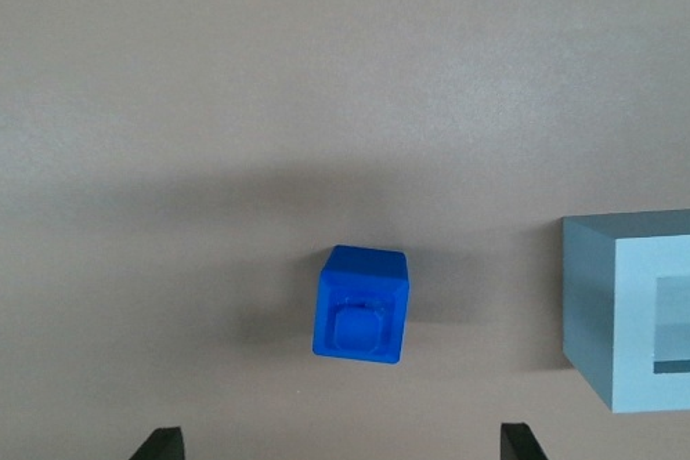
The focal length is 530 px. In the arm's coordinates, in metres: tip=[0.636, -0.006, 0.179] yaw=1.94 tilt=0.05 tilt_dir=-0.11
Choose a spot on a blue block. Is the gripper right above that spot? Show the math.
Blue block: pixel (683, 299)
Where the gripper would land: (366, 310)
Gap right in the image: about 0.161 m
Gap up in the image: about 0.000 m
Image right, in the arm's axes = (cos(yaw), sin(yaw)) = (cos(1.94), sin(1.94)) = (-0.361, 0.933)
Image up, in the arm's axes = (-sin(yaw), cos(yaw)) = (-0.933, -0.361)
Move = gap right * image right + gap up * image up = 0.161 * (-0.361, 0.933) + 0.000 * (-0.933, -0.361) = (-0.058, 0.150) m
New position = tip + move = (0.636, -0.006) + (-0.058, 0.150) = (0.578, 0.144) m
Distance to move = sqrt((-0.058)^2 + 0.150^2) = 0.161 m
Lined up (within 0.02 m)? 0.161 >= 0.02, so no
